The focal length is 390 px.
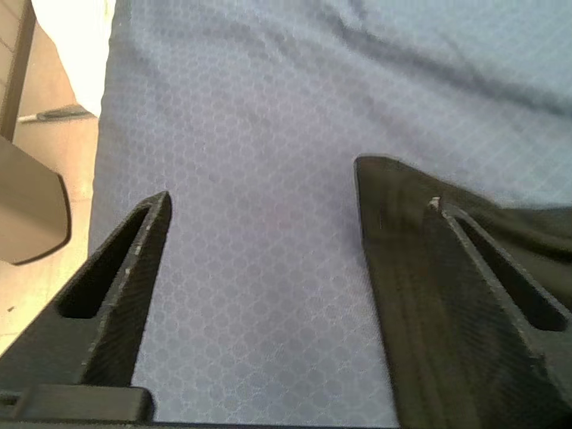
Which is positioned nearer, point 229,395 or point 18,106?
point 229,395

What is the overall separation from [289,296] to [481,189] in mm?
112

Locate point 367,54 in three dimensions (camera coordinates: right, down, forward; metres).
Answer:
(0.048, -0.095, 0.234)

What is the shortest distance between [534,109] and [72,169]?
100.7 centimetres

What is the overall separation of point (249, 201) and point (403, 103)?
10.2cm

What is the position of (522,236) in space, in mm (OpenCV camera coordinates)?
(113, 11, 189)

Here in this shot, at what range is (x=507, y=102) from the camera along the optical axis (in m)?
0.21

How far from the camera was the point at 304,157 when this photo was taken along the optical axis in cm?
21.6

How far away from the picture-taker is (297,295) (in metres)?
0.19

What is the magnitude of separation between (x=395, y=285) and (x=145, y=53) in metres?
0.22

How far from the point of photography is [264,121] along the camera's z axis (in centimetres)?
22.7

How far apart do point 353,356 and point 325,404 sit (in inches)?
0.95

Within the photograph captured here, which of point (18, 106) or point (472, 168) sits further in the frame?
point (18, 106)

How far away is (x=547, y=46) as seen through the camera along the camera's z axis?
0.732 ft

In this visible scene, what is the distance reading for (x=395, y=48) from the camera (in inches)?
9.17

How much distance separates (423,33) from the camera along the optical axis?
0.770ft

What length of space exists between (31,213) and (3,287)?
246 millimetres

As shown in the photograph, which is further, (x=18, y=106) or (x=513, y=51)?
(x=18, y=106)

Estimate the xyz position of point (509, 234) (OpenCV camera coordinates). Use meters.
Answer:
(0.108, 0.010, 0.191)

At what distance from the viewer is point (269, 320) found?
0.19 m

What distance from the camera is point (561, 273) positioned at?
0.602 feet
